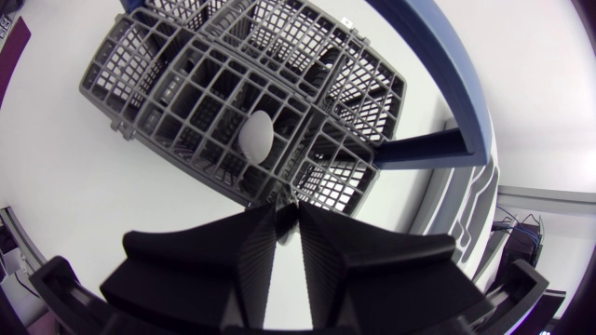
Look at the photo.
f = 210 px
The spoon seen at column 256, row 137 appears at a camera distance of 3.8 inches.
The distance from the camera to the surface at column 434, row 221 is 12.7 inches.
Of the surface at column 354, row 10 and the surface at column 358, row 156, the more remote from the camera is the surface at column 354, row 10.
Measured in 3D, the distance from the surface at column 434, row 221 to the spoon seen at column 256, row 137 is 15.6 inches.
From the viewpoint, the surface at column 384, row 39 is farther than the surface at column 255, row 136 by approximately 8.0 inches.
